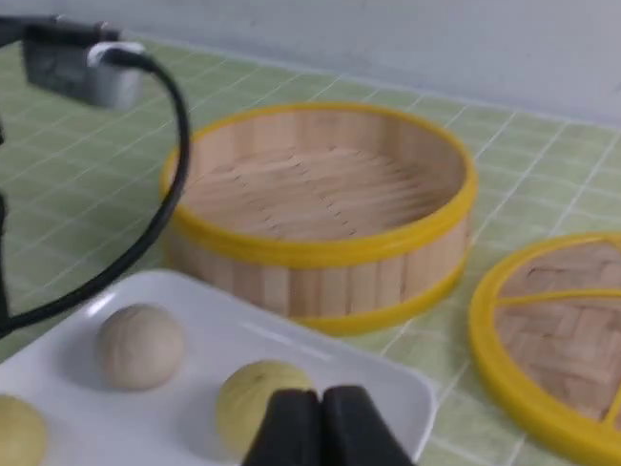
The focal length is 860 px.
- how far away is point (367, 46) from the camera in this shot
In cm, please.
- 84.0 centimeters
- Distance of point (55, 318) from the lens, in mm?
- 535 millimeters
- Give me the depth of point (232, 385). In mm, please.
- 426 millimeters
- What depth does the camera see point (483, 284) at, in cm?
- 53.0 centimeters
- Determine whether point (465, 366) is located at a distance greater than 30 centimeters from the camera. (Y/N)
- Y
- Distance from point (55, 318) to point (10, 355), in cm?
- 3.8 centimeters
